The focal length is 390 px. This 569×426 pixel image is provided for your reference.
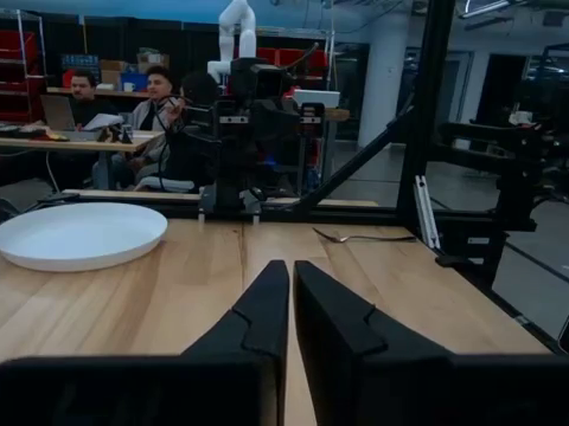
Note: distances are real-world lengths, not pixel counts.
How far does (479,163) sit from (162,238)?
2.195 ft

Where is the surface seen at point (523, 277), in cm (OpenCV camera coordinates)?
(160.2, 43.7, 267.9)

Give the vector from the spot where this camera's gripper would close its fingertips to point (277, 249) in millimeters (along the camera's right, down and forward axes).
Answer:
(-15, 41, 537)

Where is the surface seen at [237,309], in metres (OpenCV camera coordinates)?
(-0.009, 0.019, 0.075)

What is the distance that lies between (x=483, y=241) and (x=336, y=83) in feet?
14.536

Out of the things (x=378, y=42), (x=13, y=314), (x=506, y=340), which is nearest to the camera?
(x=13, y=314)

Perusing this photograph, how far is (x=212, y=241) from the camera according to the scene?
2.130ft

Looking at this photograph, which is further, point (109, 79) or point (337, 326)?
point (109, 79)

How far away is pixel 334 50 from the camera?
4.901m

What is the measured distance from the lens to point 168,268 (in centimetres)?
54.4

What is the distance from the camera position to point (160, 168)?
2019 millimetres

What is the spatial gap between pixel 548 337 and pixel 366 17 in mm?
5169

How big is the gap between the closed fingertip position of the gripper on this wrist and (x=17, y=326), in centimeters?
41.1

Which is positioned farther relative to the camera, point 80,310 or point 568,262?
point 568,262

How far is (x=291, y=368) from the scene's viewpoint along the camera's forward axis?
1.224ft

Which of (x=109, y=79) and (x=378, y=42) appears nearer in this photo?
(x=109, y=79)

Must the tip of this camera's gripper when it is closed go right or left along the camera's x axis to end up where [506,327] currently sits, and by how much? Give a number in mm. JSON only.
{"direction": "right", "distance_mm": 266}

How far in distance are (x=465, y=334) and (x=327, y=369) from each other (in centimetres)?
44.4

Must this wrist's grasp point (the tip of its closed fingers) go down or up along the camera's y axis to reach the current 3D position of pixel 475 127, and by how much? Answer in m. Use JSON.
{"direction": "up", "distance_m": 0.205}

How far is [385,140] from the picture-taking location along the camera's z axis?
31.17 inches

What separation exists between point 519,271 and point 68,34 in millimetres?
4948

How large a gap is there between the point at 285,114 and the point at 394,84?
4.949 meters

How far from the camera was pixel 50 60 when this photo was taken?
4.114 m

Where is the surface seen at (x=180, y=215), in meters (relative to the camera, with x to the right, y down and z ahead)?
(-0.215, 0.006, 0.777)

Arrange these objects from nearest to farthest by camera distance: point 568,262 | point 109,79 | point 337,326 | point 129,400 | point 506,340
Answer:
point 129,400, point 337,326, point 506,340, point 568,262, point 109,79

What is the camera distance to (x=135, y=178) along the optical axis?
7.851ft

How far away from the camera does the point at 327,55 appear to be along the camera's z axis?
4885mm
